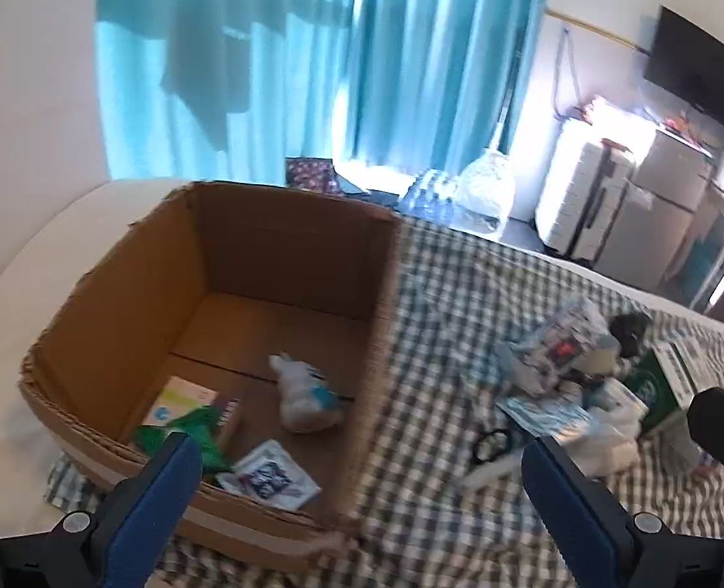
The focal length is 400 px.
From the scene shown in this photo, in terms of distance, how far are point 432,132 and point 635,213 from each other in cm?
113.7

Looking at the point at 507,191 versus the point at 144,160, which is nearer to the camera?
the point at 144,160

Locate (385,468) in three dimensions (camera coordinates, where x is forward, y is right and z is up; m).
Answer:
(0.333, 0.021, -0.153)

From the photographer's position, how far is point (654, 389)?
330mm

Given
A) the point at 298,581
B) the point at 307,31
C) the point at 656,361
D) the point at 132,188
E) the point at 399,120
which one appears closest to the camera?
the point at 298,581

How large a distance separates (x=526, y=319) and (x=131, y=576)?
0.495 meters

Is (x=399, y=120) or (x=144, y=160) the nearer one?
(x=144, y=160)

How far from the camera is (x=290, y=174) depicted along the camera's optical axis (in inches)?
66.15

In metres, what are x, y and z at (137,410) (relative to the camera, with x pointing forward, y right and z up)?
(0.336, -0.218, -0.109)

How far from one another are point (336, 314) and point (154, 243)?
0.209m

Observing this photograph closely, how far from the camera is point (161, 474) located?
80mm

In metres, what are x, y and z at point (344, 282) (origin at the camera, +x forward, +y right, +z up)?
(0.413, -0.018, 0.011)

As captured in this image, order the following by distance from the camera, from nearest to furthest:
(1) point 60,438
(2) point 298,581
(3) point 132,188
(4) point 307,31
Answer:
(1) point 60,438 < (2) point 298,581 < (3) point 132,188 < (4) point 307,31

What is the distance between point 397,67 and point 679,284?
2.018 m

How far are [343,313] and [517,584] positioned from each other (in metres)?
0.324

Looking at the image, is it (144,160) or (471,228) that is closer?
(144,160)

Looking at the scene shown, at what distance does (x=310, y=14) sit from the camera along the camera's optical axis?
1401mm

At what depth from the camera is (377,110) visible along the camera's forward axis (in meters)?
2.062

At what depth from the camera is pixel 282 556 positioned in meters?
0.194

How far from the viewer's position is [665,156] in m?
1.324

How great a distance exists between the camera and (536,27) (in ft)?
4.969

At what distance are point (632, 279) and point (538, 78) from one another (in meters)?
1.111

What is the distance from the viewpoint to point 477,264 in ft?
1.673
